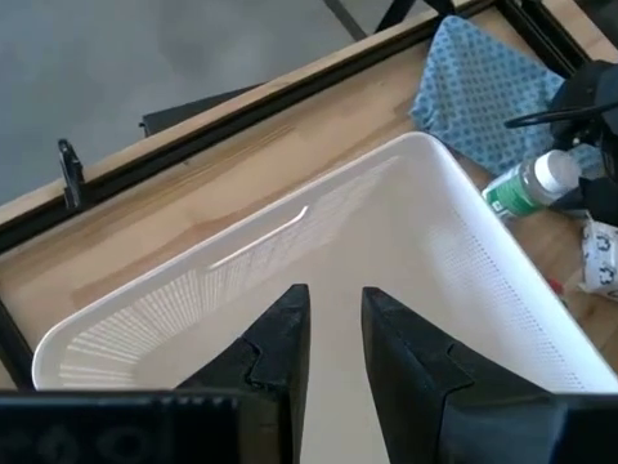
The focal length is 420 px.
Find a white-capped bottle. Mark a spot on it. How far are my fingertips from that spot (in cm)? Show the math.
Where the fingertips would meet: at (341, 308), depth ≈ 11.0 cm
White-capped bottle: at (541, 179), depth ≈ 48.5 cm
Forward = object depth - fingertip depth = 48.5 - 11.0 = 37.5 cm
Right of the fingertips ≈ 26.9 cm
Down from the fingertips ≈ -8.4 cm
Straight-line distance = sqrt(forward^2 + right^2 + down^2) = sqrt(37.5^2 + 26.9^2 + (-8.4)^2) = 46.9 cm
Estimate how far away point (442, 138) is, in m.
0.584
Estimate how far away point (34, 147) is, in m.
1.311
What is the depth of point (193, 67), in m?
1.553
